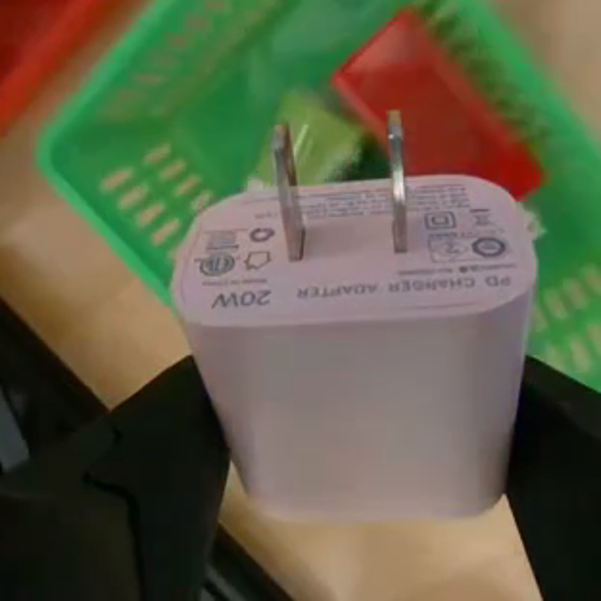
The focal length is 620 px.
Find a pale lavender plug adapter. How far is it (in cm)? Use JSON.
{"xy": [352, 342], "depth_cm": 6.9}
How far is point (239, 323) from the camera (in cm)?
6.8
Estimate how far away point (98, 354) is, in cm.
26.4
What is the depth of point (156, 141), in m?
0.20
